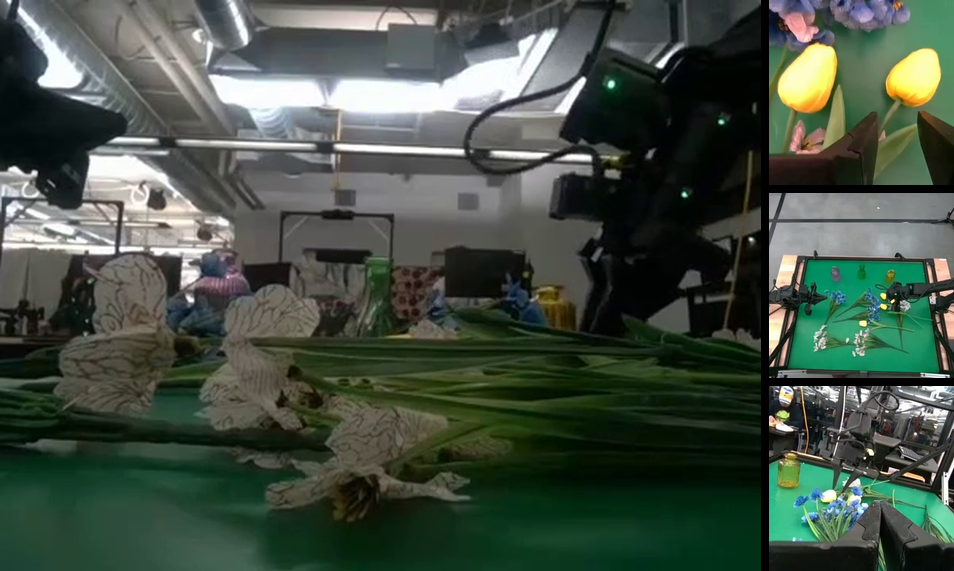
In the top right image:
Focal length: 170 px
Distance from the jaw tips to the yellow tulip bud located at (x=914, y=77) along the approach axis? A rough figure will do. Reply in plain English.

About 2 centimeters along the axis.

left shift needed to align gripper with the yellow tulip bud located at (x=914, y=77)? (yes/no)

no

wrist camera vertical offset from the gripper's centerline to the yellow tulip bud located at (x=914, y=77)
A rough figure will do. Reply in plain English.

Moving 2 centimeters up aligns it.

